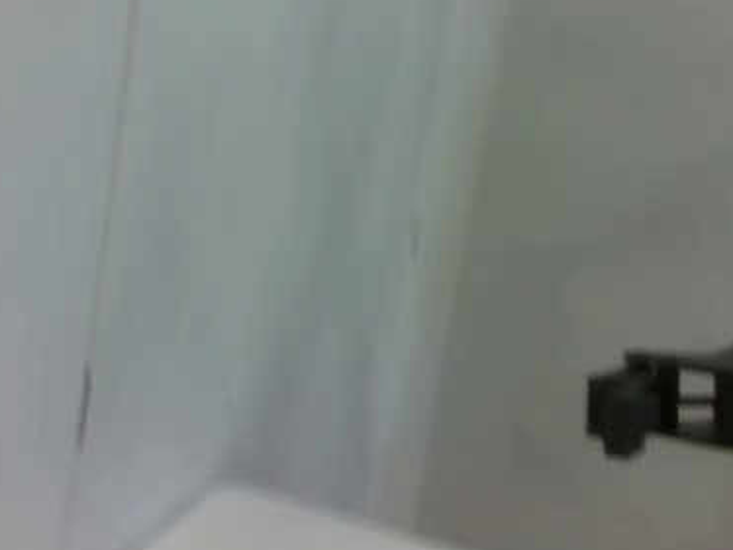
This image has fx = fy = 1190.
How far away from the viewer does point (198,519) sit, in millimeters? roughly 871 mm
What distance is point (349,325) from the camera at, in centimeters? roughly 118.2 cm
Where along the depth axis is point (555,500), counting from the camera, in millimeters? roughly 1715 mm
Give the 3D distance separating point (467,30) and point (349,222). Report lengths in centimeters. roughly 37.4 cm
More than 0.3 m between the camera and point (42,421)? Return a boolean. true
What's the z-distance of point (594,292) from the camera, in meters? roughly 1.632 m
